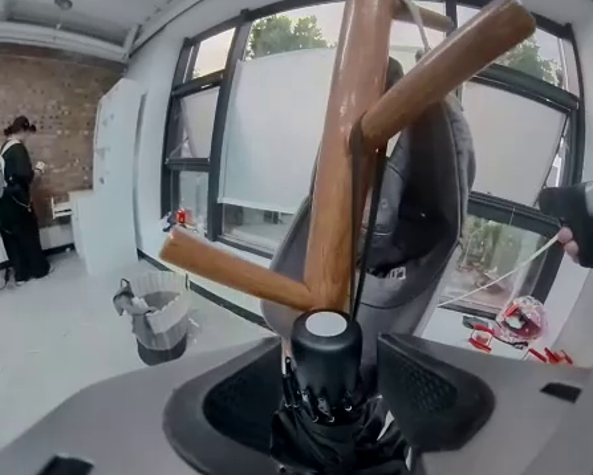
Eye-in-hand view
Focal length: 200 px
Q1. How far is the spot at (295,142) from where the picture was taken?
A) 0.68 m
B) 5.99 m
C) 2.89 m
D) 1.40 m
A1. D

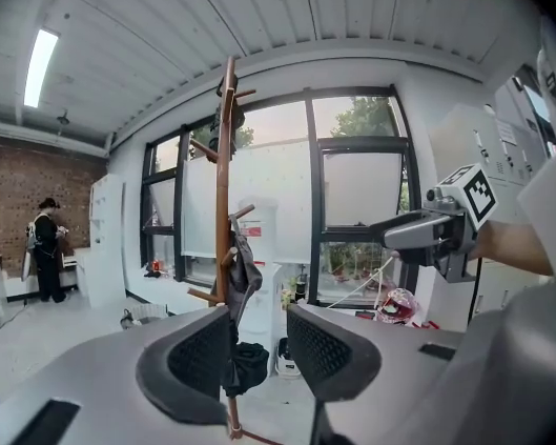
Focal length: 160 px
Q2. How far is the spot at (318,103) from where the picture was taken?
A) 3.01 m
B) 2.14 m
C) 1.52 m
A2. C

